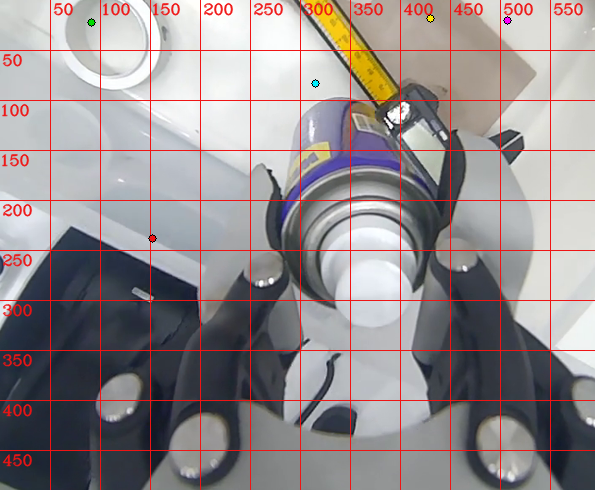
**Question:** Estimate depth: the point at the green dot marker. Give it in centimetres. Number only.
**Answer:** 19.1

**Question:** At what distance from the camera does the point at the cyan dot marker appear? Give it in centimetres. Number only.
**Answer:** 20.2

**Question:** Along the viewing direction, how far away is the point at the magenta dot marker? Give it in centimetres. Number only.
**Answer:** 18.0

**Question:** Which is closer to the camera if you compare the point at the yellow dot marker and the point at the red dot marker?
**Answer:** point at the red dot marker

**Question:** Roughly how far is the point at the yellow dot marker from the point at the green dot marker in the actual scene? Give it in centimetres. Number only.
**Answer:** 16.6

